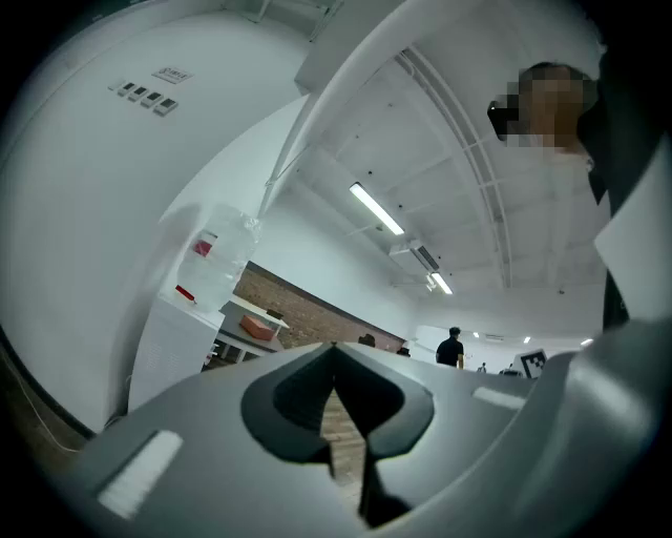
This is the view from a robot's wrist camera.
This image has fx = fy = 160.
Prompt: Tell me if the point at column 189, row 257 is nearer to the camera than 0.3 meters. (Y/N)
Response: N.

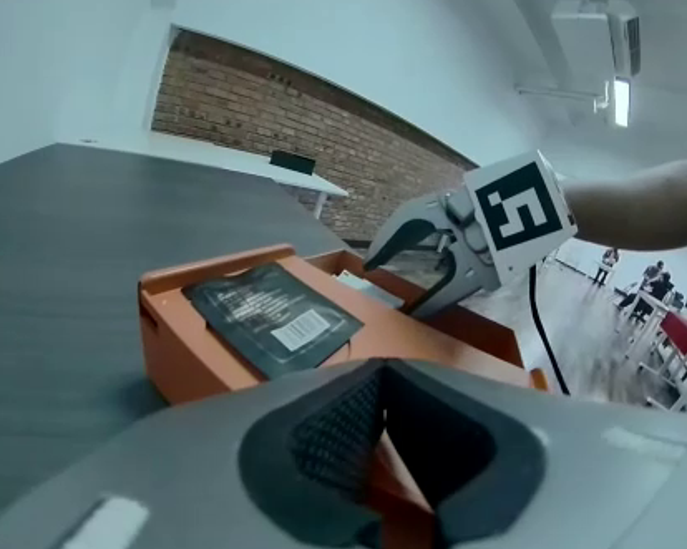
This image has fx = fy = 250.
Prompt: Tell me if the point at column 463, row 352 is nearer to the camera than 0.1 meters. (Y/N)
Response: N.

